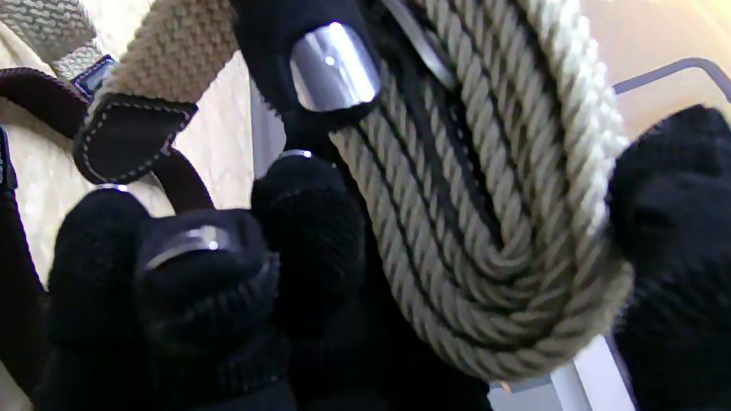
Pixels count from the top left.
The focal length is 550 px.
### Report the depth value at the spot at (134, 10). Measure in meters. Digits only.
0.472

### What's the depth to the spot at (130, 332)? Measure in meters. Digits only.
0.083

### Find the distance between the spot at (130, 217) and the camera. Measure in meters. Digits only.
0.086

### Where along the depth axis is the spot at (692, 48), counting from the camera? Measure in meters. Digits only.
0.482

### Which is further into the scene, the spot at (696, 26) or the spot at (213, 255)?
spot at (696, 26)

### Report the point-to-point distance between the spot at (696, 26) and the spot at (130, 332). Measure in meters. Digits only.
0.554

### Work out how far the spot at (453, 151) is from the camera's viewpoint. Measure in meters. Digits only.
0.114

